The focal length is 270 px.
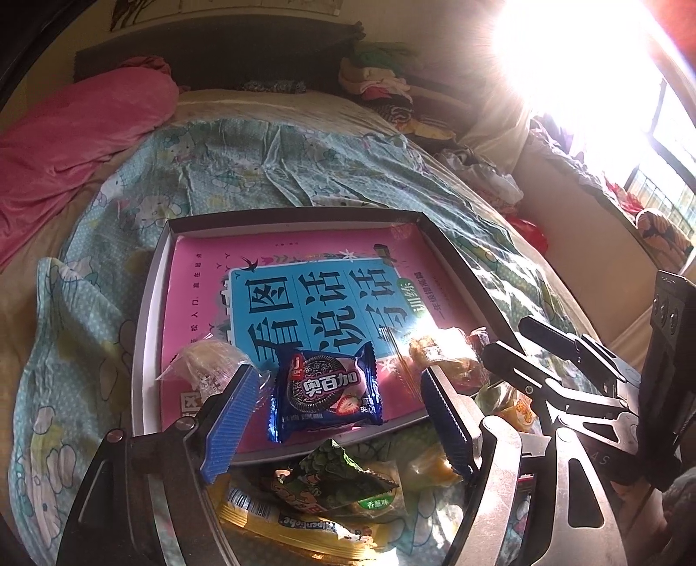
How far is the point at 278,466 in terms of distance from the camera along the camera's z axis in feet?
0.397

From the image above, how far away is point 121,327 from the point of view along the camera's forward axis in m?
0.162

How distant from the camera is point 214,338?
0.191 metres

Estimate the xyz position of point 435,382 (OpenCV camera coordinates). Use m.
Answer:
(0.038, 0.034, 0.103)

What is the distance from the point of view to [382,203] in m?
0.397

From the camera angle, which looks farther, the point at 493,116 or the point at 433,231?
the point at 493,116

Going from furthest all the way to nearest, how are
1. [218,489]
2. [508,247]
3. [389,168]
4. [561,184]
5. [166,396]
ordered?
[561,184] > [389,168] > [508,247] > [166,396] > [218,489]

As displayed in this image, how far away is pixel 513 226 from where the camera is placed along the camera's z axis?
4.009 ft

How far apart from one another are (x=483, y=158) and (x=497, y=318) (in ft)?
5.230

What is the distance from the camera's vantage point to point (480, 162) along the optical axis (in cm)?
129.7

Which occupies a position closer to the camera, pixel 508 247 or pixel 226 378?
pixel 226 378

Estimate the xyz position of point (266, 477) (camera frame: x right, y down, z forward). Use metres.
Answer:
(-0.042, 0.097, 0.118)

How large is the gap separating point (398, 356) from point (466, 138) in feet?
5.873

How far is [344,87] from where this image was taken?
1.376m

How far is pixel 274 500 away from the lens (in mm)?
120

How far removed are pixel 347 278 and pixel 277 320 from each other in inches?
3.24

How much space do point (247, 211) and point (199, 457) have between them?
0.806ft

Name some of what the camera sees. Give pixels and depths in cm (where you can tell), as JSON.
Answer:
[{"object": "dark-rimmed tray", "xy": [147, 312], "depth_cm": 16.5}, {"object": "clear-wrapped snack", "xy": [208, 365]}, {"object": "green packet", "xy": [344, 474], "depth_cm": 11.2}, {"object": "blue cookie packet", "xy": [326, 392], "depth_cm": 15.8}, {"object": "pink book", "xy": [303, 260], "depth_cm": 26.4}]
